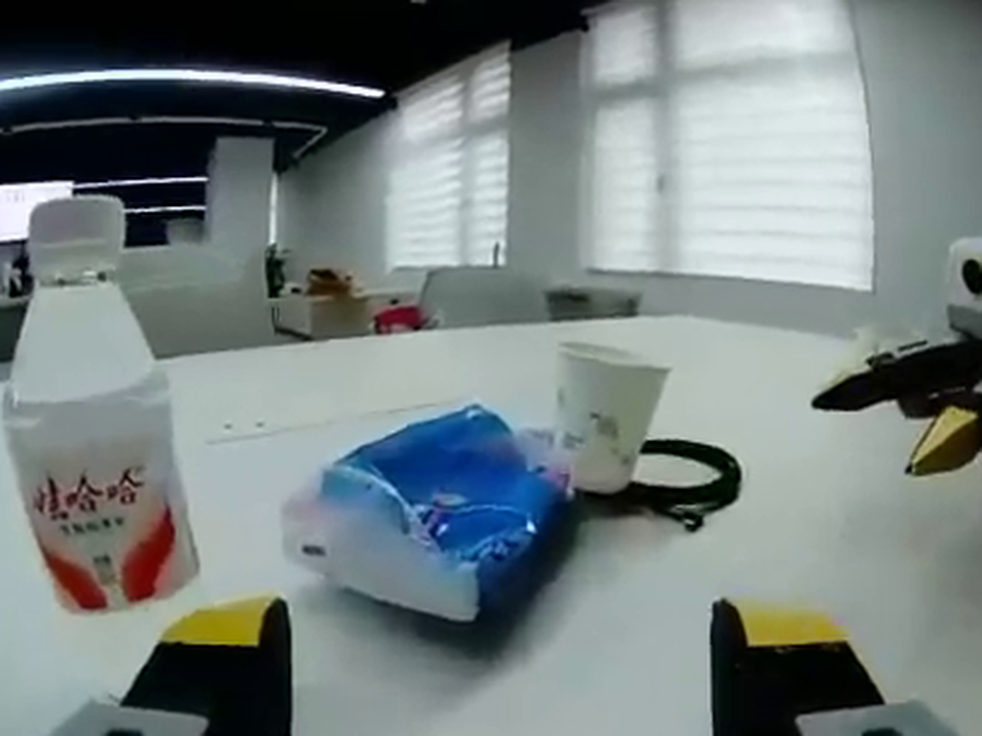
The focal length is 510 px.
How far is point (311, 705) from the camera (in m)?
0.151
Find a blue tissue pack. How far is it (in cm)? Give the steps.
Location: (439, 511)
Edge pixels: (335, 459), (527, 555)
Size in the image = √((527 - 335)² + (555 - 459)²) = 215 px
Actual size ≈ 8.8 cm
Distance = focal length × actual size / size in the image = 510 × 8.8 / 215 = 20.9 cm
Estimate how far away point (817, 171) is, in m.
1.970
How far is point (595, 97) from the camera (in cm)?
278.4
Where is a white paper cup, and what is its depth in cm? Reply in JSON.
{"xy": [610, 414], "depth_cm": 29.5}
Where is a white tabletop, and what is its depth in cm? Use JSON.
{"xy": [595, 722], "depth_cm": 15.3}
